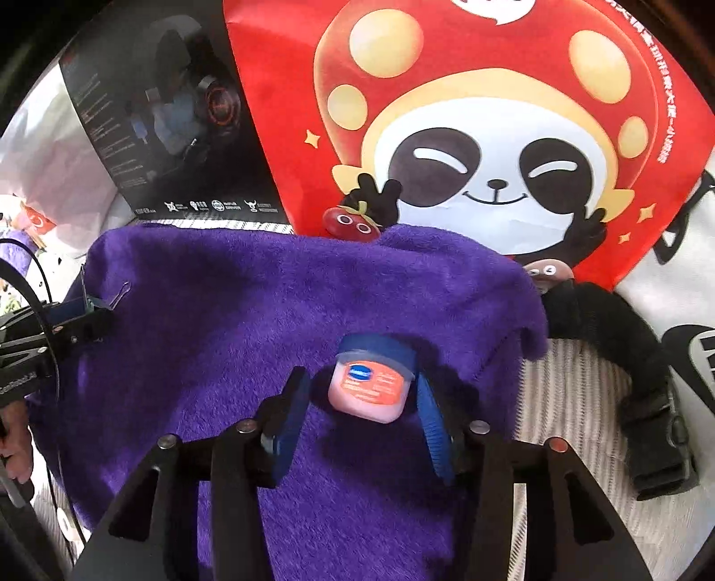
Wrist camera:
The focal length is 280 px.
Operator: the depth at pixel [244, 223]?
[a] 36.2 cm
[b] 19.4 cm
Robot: [b] 19.4 cm
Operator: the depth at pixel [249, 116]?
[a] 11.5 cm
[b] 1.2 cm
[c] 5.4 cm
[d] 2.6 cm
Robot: [a] 11.5 cm
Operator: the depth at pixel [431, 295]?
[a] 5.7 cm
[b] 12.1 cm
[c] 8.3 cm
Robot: [b] 12.1 cm
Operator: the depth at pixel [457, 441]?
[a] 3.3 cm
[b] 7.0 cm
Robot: [b] 7.0 cm
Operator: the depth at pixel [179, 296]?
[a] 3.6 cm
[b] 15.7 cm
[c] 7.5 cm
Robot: [b] 15.7 cm
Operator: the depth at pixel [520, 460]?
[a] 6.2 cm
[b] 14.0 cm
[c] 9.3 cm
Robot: [a] 6.2 cm
